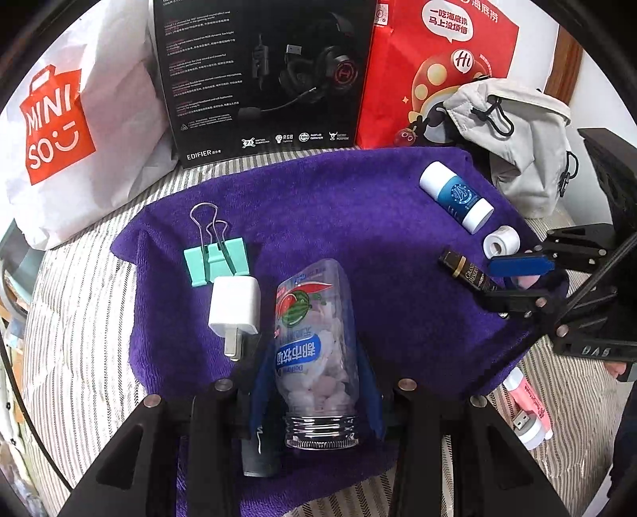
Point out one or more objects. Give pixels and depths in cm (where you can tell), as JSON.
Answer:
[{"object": "red bag", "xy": [433, 68]}, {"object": "white charger plug", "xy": [235, 306], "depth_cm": 12.2}, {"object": "mint-green binder clip", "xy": [217, 263], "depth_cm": 15.1}, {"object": "grey-and-white striped bed cover", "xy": [80, 318]}, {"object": "black box", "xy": [263, 76], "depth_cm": 17.4}, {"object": "deep purple towel", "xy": [358, 207], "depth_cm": 20.4}]

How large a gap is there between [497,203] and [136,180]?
14.98 inches

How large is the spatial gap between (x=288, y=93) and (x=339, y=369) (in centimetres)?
24.9

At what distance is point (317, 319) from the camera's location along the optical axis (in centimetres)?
9.7

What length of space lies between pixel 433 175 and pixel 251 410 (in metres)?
0.24

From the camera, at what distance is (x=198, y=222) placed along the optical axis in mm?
168

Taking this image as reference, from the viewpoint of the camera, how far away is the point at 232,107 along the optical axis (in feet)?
0.64

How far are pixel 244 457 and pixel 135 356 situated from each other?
0.08 m

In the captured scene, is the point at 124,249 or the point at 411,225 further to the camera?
the point at 411,225

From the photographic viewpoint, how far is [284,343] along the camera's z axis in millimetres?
99

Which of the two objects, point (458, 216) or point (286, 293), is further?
point (458, 216)

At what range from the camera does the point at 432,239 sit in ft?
0.63

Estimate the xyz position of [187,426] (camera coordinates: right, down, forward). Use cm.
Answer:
(-4.2, 5.0, 6.2)

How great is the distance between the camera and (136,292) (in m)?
0.12

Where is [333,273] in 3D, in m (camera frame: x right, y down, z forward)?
(0.008, -0.001, 0.113)

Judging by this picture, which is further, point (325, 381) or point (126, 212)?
point (126, 212)

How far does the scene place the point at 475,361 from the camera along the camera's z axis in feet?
0.45

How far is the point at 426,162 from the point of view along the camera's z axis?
8.77 inches
